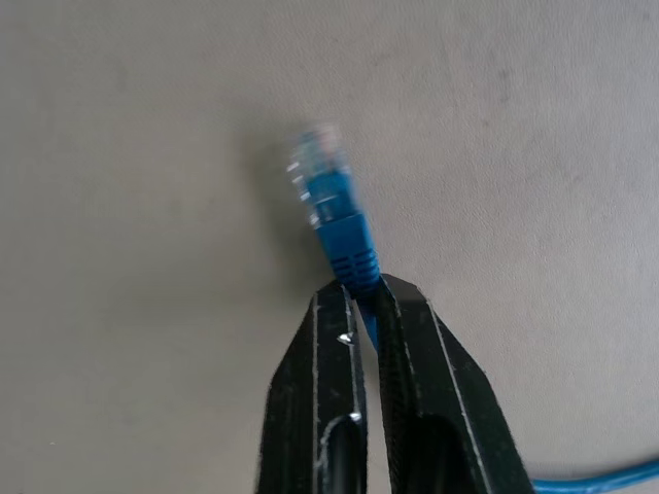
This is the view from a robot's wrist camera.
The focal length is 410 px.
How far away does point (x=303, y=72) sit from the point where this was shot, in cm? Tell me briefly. Around 8.4 centimeters.
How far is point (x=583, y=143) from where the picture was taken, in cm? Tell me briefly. Looks like 9.7 centimeters.
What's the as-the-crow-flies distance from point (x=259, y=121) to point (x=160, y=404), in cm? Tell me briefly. 7.8 centimeters
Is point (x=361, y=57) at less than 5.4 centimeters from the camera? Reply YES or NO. NO.
